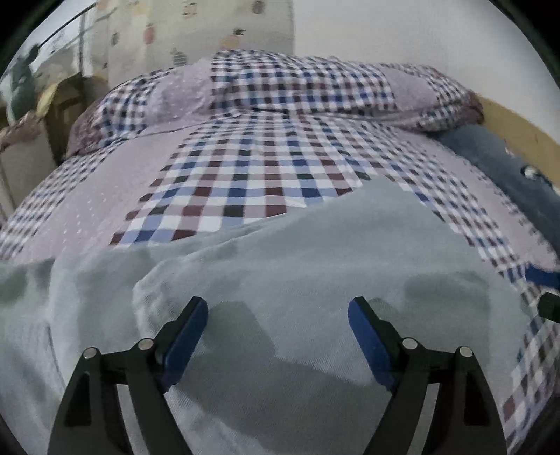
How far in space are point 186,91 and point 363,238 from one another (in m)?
0.68

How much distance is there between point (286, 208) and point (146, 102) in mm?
662

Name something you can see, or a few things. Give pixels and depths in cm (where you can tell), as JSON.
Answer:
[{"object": "checked bedspread", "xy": [252, 175], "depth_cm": 32.5}, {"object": "dark blue cloth", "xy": [507, 168]}, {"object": "pale grey-green garment", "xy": [315, 252], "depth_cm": 16.6}]

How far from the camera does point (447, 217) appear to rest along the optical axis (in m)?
0.27

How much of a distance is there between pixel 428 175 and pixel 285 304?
1.530 ft

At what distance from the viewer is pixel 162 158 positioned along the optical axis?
386mm

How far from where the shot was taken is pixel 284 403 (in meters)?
0.09

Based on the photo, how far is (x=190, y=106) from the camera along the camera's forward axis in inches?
21.24

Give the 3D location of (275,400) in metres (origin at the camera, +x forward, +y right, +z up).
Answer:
(0.093, 0.000, -0.084)

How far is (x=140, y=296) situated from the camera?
12.4cm

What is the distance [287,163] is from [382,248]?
24.6 centimetres

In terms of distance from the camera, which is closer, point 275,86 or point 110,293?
point 110,293

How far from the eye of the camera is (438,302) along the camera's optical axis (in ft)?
0.43

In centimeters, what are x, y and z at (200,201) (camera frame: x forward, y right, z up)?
(26.7, -9.8, 5.6)

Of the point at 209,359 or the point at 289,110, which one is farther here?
the point at 289,110

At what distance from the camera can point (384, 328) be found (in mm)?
84

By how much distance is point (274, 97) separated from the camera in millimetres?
590

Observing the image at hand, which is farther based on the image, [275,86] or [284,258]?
[275,86]
